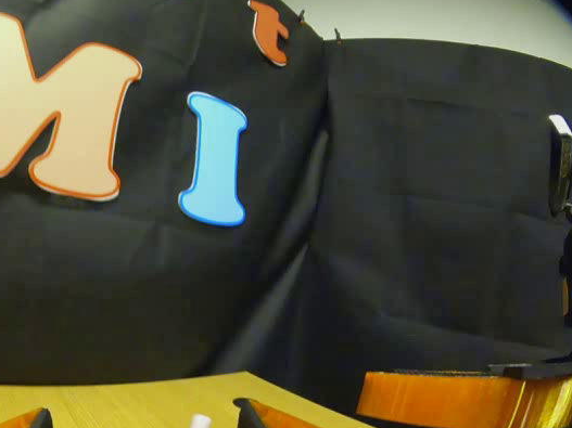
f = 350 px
The estimated depth of the spot at column 70, row 49 from the camera is 0.414 m.
The distance from the spot at column 217, row 140 to the spot at column 70, row 49 is 0.329 m.
The spot at column 149, row 148 has a depth from the camera of 0.530 m.
